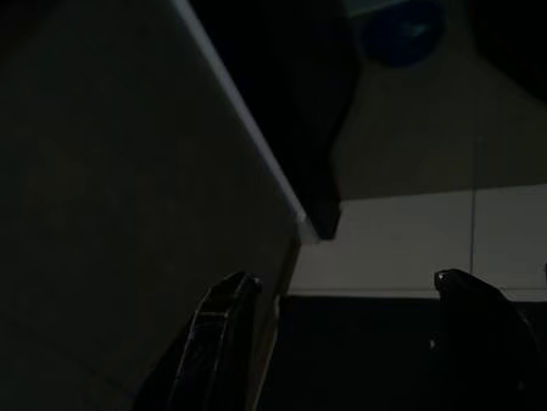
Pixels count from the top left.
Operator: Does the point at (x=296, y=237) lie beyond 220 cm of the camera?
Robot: No.
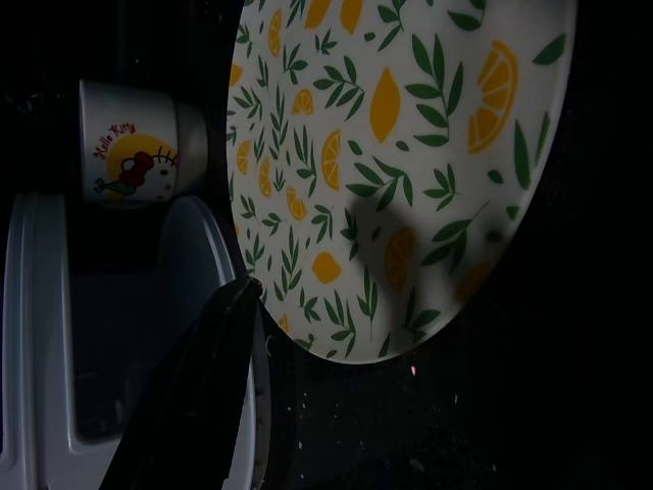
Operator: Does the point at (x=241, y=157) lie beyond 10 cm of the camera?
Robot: Yes.
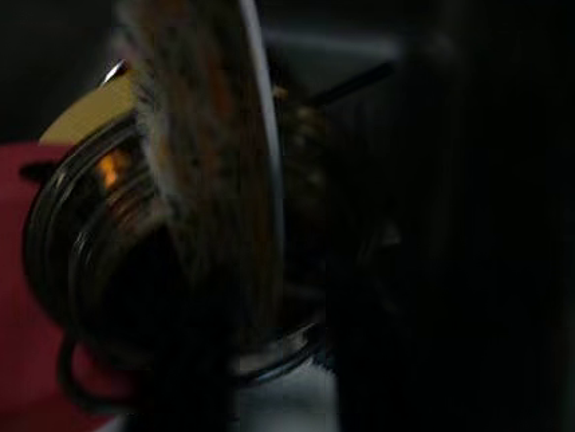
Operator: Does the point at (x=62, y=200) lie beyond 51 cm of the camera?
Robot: No.
